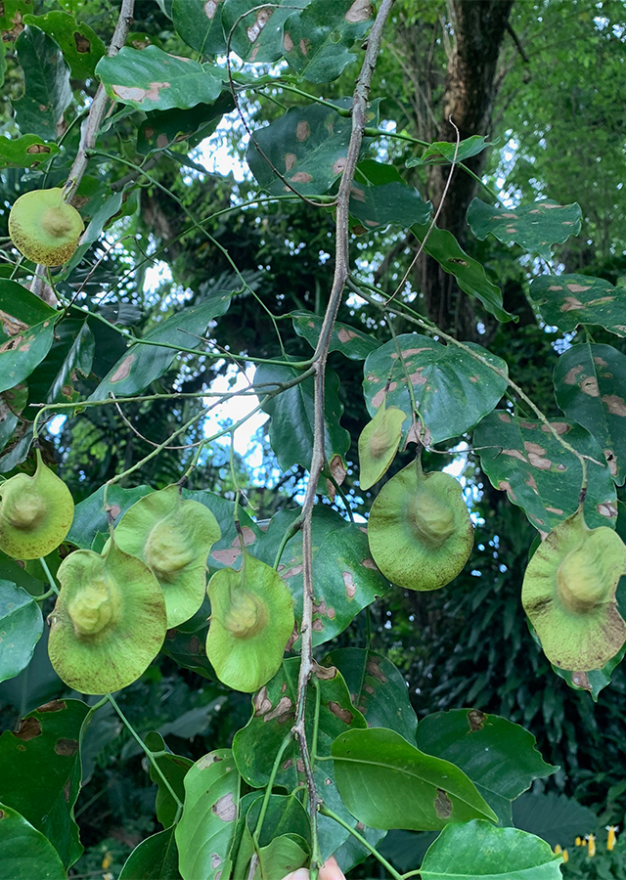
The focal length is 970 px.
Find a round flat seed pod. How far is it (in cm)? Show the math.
Position in the image: (105, 621)
Edge pixels: (95, 693), (114, 545)
Size in pixels = sqrt((114 - 95)^2 + (693 - 545)^2) = 149 px
Physical size: about 5.6 cm
Depth = focal length * physical size / size in pixels = 970 * 5.6 / 149 = 36.5 cm
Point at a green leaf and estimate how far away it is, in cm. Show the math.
Position in the image: (401, 784)
Edge pixels: (333, 757), (495, 819)
Size in pixels = sqrt((495 - 333)^2 + (819 - 757)^2) = 173 px
Physical size: about 6.6 cm
Depth = focal length * physical size / size in pixels = 970 * 6.6 / 173 = 37.0 cm
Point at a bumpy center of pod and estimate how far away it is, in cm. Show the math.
Position in the image: (582, 580)
Edge pixels: (581, 547), (583, 613)
Size in pixels = sqrt((583 - 581)^2 + (613 - 547)^2) = 66 px
Physical size: about 2.4 cm
Depth = focal length * physical size / size in pixels = 970 * 2.4 / 66 = 35.3 cm
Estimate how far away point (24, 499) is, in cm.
40.7
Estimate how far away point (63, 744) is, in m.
0.518
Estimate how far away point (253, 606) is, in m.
0.373
